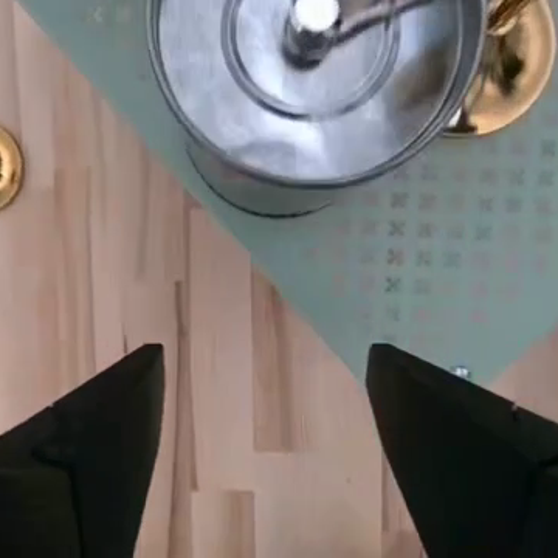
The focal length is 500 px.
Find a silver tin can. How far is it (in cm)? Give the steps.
Position in the image: (304, 126)
Opposite edges: (172, 108), (456, 108)
Size in the image = 456 - 172 = 284 px
Actual size: about 6.7 cm
Distance from the camera = focal length * actual size / size in the image = 500 * 6.7 / 284 = 11.8 cm
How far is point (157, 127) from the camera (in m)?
0.203
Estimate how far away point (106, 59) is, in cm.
20.2
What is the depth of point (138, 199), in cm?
35.7
